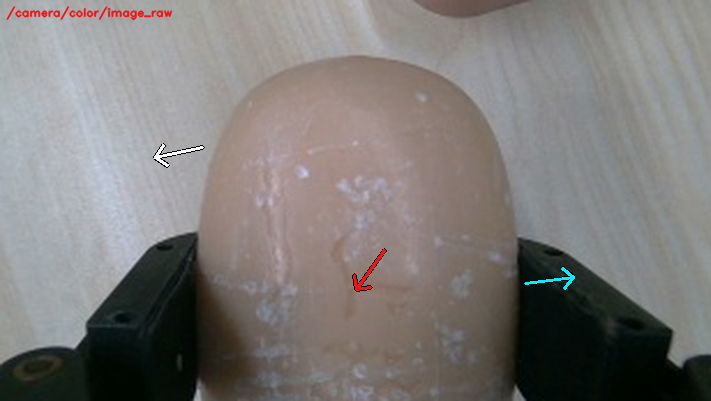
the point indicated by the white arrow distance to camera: 5.5 in.
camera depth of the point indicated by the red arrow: 2.6 in.
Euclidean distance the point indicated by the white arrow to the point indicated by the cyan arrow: 4.4 in.
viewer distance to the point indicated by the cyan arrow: 3.1 in.
